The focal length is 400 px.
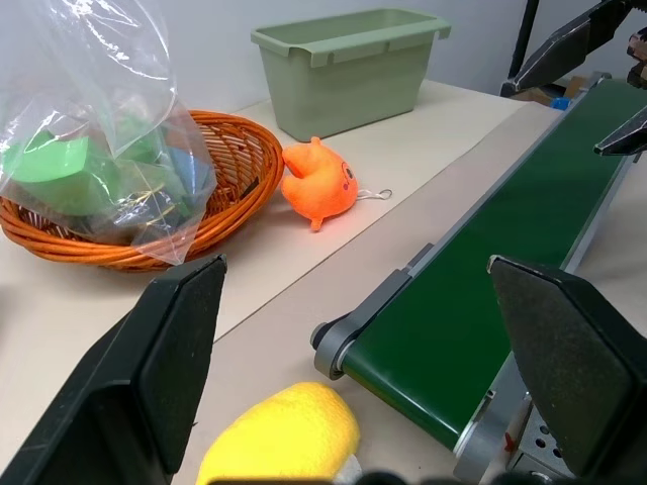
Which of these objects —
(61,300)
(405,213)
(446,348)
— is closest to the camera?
(446,348)

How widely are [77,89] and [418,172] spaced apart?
39.0 centimetres

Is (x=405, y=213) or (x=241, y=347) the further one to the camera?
(x=405, y=213)

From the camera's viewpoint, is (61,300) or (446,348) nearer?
(446,348)

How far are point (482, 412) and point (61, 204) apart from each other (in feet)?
1.128

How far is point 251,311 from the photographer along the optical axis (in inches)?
13.62

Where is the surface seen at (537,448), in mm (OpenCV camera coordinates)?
(124, 119, 229)

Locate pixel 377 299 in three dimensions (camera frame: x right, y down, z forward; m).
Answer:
(0.036, 0.038, 0.268)

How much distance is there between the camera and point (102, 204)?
0.320 meters

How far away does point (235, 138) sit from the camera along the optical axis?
50.0 cm

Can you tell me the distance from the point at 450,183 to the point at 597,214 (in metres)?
0.194

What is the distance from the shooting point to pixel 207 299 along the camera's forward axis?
0.287ft

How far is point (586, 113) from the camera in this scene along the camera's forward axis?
20.03 inches

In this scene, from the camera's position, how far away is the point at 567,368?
72 mm

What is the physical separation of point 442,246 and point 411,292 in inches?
2.35

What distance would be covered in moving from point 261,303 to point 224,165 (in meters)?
0.209

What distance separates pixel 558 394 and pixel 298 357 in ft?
0.818

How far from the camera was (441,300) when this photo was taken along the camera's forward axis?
0.268m

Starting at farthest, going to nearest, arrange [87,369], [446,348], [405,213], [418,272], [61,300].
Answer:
[405,213] > [61,300] > [418,272] > [446,348] > [87,369]

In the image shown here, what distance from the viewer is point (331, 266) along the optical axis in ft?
1.280

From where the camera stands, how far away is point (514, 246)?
0.311 m

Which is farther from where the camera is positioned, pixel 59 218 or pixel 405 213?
pixel 405 213

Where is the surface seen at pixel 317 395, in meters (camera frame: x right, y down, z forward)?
(-0.003, 0.094, 0.245)
